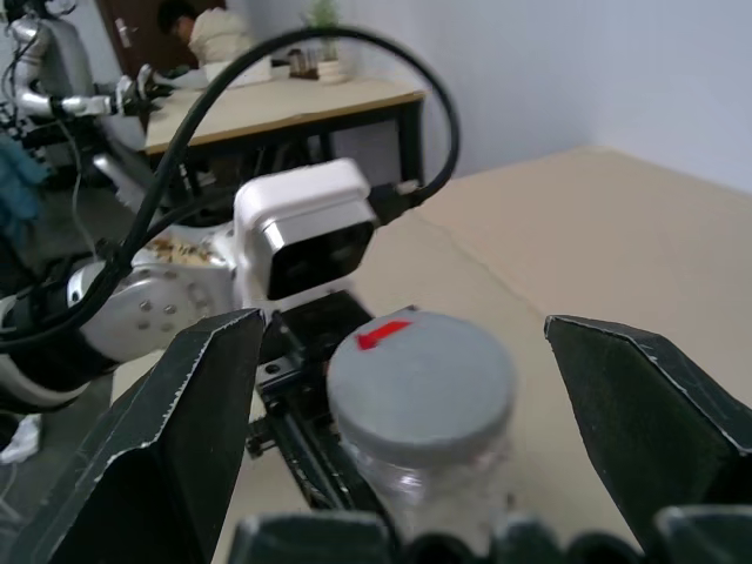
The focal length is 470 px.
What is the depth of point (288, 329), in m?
0.18
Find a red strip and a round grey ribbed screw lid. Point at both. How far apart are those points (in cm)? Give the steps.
Red strip: at (369, 341), depth ≈ 13.8 cm
Round grey ribbed screw lid: at (421, 390), depth ≈ 11.8 cm
Difference across the image ≈ 1.7 cm
Depth difference = 13.8 - 11.8 = 2.0 cm
Total distance = sqrt(difference across the image^2 + depth difference^2) = sqrt(1.7^2 + 2.0^2) = 2.6 cm
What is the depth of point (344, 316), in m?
0.19
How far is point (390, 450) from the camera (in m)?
0.11
